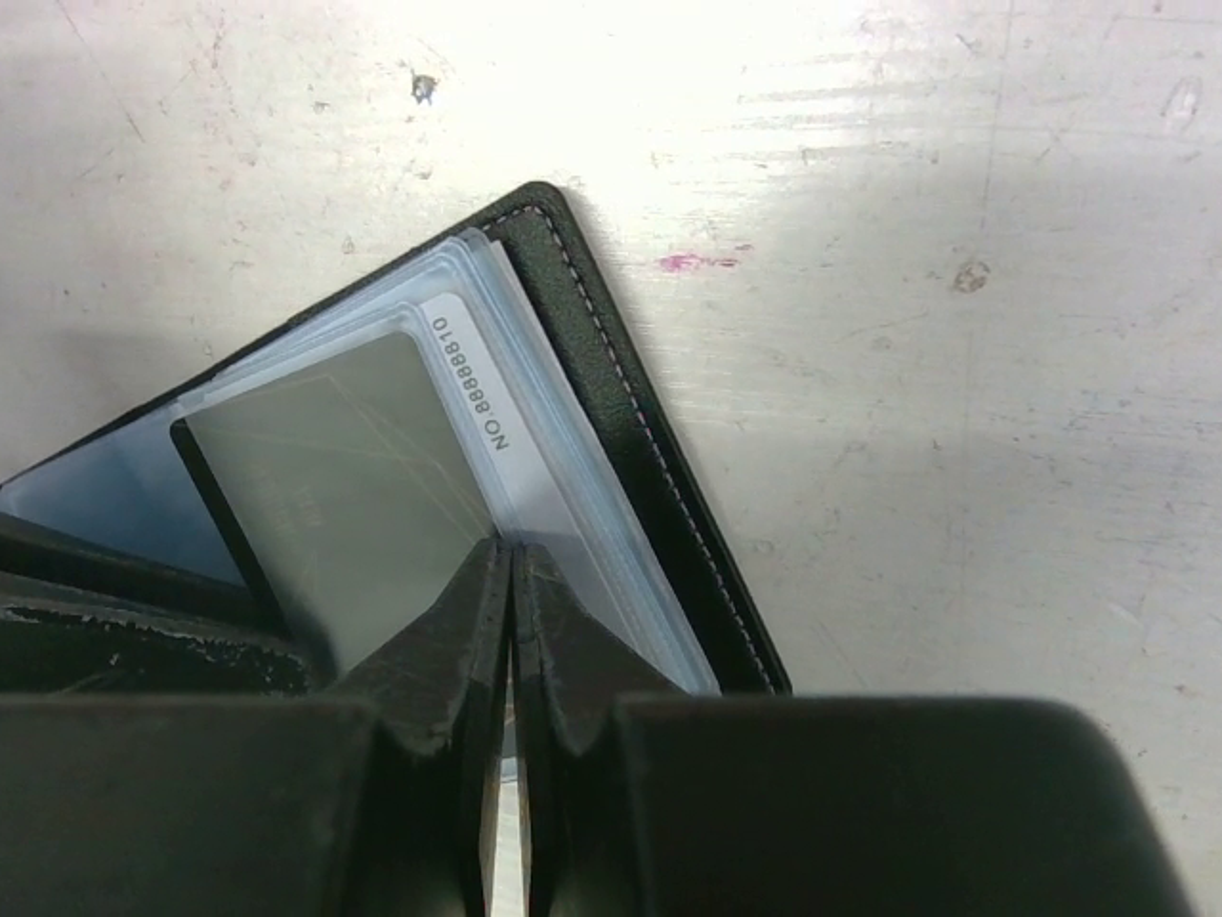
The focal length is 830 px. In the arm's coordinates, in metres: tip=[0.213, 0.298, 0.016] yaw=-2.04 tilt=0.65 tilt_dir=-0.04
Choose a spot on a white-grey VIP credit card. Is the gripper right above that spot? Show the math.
White-grey VIP credit card: at (327, 463)
Spot straight below the gripper: (528, 536)
Gap right in the image ≈ -0.037 m
Gap up in the image ≈ 0.014 m
Image right, in the arm's axes = (cos(yaw), sin(yaw)) = (cos(-2.04), sin(-2.04)) = (-0.452, -0.892)
Image up, in the arm's axes = (-sin(yaw), cos(yaw)) = (0.892, -0.452)
Move = gap right * image right + gap up * image up = -0.037 * (-0.452, -0.892) + 0.014 * (0.892, -0.452) = (0.029, 0.027) m
Target = tip + move = (0.213, 0.298) + (0.029, 0.027) = (0.242, 0.325) m
Distance to move = sqrt(0.029^2 + 0.027^2) = 0.040 m
Lined up (within 0.02 m)? 0.040 >= 0.02, so no
